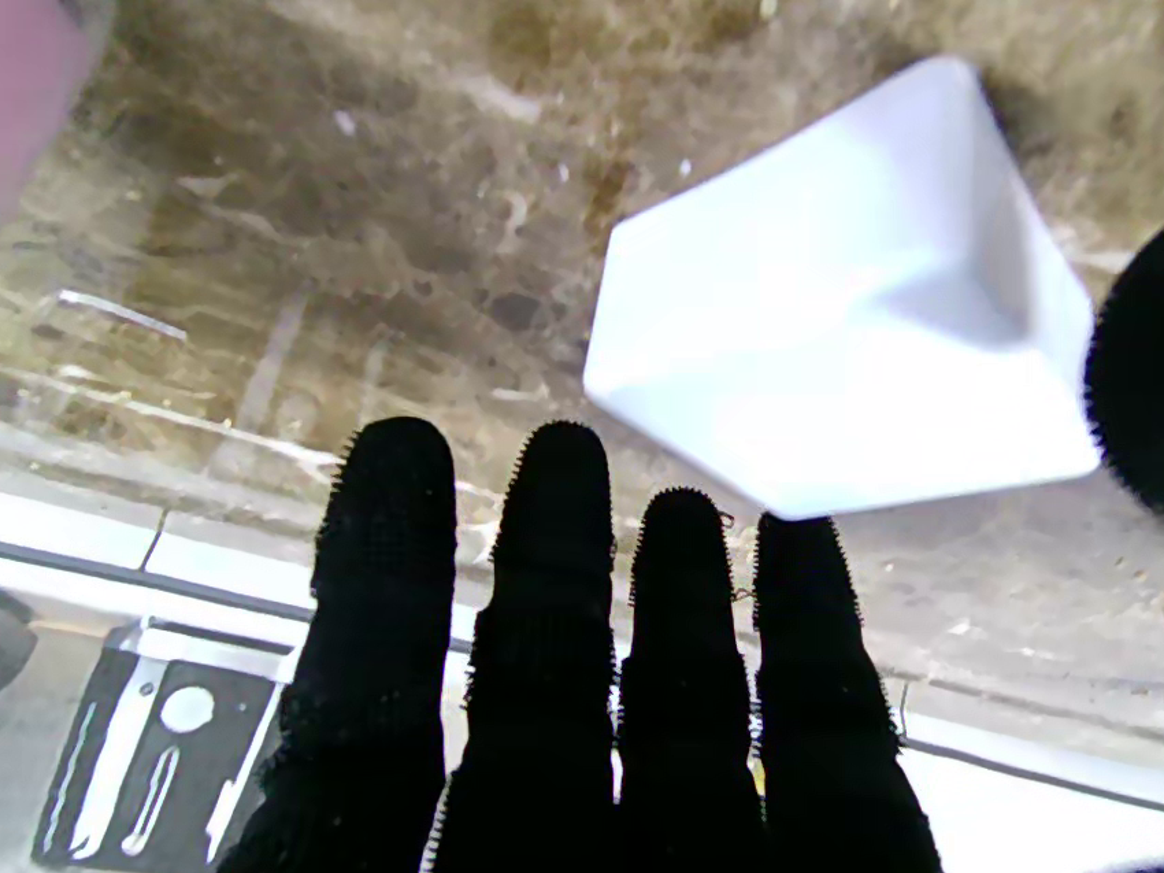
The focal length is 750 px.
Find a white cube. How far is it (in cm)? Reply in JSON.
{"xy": [844, 320], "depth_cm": 8.4}
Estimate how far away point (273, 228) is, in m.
0.134
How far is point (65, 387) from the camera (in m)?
0.212
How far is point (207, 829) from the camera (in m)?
0.325
